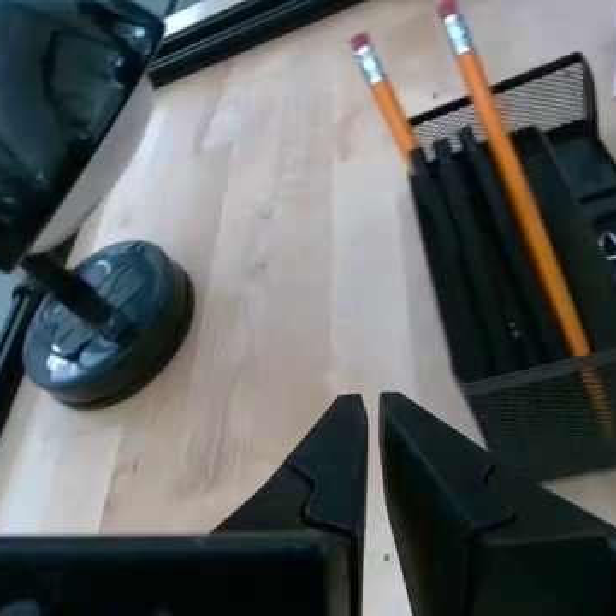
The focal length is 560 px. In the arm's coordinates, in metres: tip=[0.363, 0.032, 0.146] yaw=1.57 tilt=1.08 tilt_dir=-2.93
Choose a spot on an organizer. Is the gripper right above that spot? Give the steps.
Organizer: at (567, 426)
Going straight down, the gripper lands at: (486, 592)
Gap right in the picture ≈ 0.044 m
Gap up in the picture ≈ 0.039 m
Picture right, in the arm's axes = (cos(yaw), sin(yaw)) = (cos(1.57), sin(1.57)) = (0.001, 1.000)
Picture up, in the arm's axes = (-sin(yaw), cos(yaw)) = (-1.000, 0.001)
Move = gap right * picture right + gap up * picture up = 0.044 * (0.001, 1.000) + 0.039 * (-1.000, 0.001) = (-0.039, 0.044) m
Target = tip + move = (0.363, 0.032) + (-0.039, 0.044) = (0.324, 0.076) m
Length of the move = sqrt((-0.039)^2 + 0.044^2) = 0.059 m
Lined up (within 0.02 m)? 0.059 >= 0.02, so no
